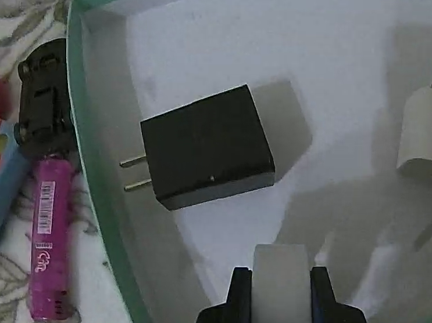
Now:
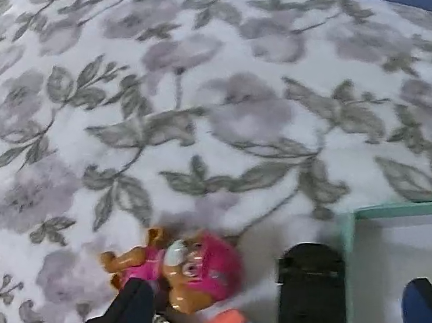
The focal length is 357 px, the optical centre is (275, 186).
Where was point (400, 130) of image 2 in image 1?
out of view
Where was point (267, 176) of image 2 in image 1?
[31, 24]
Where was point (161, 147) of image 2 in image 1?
out of view
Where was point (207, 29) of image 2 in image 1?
out of view
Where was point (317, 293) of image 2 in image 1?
[50, 73]
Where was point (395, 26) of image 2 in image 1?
out of view
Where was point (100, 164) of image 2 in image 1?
out of view
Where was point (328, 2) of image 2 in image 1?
out of view
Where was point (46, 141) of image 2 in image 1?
out of view
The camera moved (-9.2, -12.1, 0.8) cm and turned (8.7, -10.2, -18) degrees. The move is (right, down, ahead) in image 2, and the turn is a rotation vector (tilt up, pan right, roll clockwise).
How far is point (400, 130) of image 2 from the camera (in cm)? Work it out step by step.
In image 1: out of view, so can't triangulate
Depth ≈ 24.5 cm
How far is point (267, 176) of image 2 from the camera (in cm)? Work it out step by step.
In image 1: (31, 24)
Lens distortion: too large to triangulate
Depth ≈ 22.7 cm
